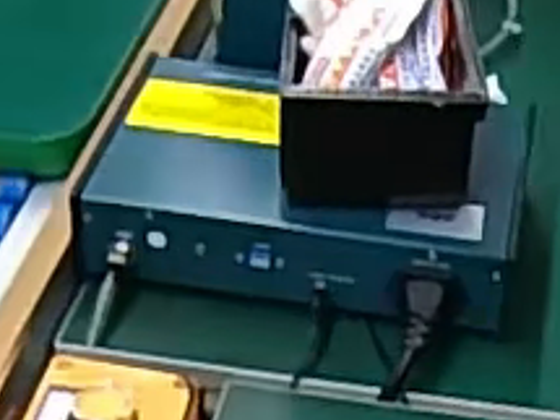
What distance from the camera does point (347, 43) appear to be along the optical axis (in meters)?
0.768

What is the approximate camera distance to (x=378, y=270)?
2.491ft

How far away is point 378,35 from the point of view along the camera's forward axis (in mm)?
773

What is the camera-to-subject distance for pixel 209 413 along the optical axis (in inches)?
29.16

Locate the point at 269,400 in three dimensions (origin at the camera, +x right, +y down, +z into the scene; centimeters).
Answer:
(-0.5, 9.4, 71.6)

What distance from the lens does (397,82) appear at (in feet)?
2.518

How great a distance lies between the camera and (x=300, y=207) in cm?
76.4

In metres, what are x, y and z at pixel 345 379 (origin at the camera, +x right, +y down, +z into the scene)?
(0.035, 0.090, 0.767)

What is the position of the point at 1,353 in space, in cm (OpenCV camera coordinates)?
(-13.3, 6.9, 70.5)

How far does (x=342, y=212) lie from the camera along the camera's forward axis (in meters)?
0.754

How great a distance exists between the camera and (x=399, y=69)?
769 mm

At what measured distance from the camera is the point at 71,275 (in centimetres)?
77.5

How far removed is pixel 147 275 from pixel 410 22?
0.198 m
